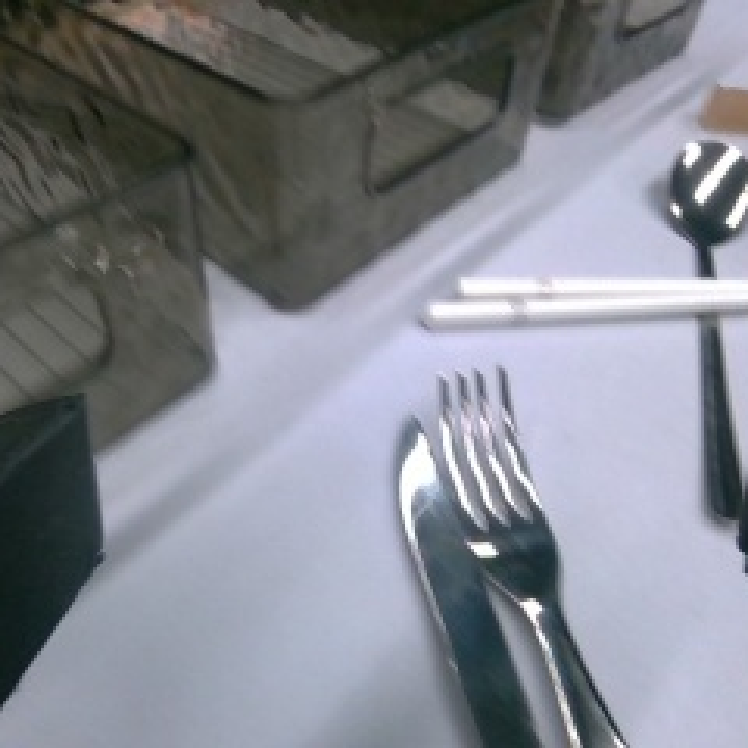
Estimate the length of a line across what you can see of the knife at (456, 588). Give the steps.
Real span ≈ 1.4 cm
Edge pixels: (429, 598), (482, 579)
Span in pixels = √((482 - 429)² + (598 - 579)²) = 56 px
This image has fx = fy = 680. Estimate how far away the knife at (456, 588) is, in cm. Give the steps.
Depth = focal length × real span / span in pixels = 680 × 1.4 / 56 = 17.0 cm
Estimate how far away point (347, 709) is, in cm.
15.3
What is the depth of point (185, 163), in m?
0.160
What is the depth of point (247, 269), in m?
0.234
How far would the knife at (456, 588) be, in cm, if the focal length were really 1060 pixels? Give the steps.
Depth = focal length × real span / span in pixels = 1060 × 1.4 / 56 = 26.5 cm
